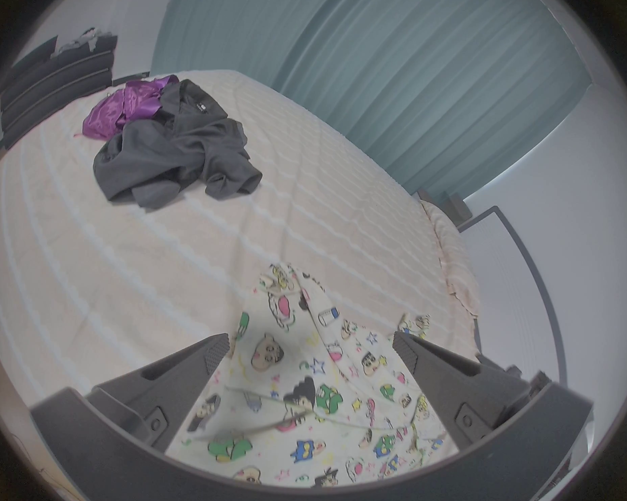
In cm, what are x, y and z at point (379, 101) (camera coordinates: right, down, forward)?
(45.1, -100.8, 92.2)

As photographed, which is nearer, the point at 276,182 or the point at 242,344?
the point at 242,344

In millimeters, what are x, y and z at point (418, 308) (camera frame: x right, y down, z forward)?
(311, 172, 460)

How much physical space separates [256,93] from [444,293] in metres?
1.259

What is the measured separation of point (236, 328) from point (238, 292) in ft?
0.165

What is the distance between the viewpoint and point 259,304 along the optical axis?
237mm

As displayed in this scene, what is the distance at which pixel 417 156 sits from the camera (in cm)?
112.6

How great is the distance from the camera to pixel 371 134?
1.104 m

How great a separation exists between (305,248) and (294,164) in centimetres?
27.4

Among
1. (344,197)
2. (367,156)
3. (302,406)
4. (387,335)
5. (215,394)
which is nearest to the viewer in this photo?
(215,394)

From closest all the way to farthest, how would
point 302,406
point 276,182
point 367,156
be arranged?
point 302,406
point 276,182
point 367,156

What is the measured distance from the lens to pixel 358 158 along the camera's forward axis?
32.49 inches

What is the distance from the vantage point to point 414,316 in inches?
17.01

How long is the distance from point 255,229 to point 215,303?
143 mm

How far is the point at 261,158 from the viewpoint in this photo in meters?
0.400

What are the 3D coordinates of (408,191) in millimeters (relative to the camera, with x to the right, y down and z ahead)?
(854, -526, 1410)

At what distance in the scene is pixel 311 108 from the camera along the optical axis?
1063mm

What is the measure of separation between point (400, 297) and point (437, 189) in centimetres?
141.3

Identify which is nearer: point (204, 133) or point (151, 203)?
point (151, 203)

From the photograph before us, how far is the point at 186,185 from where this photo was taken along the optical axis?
0.833 feet

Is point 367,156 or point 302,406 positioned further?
point 367,156

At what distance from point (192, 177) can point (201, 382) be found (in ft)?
1.038

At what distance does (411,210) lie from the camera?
2.872ft
